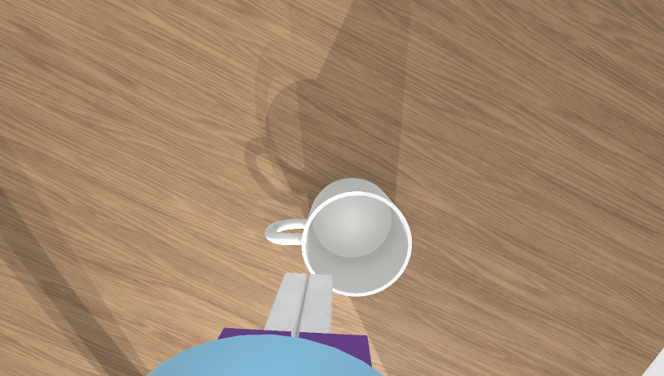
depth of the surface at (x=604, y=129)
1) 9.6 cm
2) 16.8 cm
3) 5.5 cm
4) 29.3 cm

4

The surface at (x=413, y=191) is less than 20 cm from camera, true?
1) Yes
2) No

2

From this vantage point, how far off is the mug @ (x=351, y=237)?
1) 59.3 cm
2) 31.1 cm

2

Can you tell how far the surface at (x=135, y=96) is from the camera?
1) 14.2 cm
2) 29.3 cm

2

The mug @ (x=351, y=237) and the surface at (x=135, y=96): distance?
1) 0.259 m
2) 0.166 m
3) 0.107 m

1

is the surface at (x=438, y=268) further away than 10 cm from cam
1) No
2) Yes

2

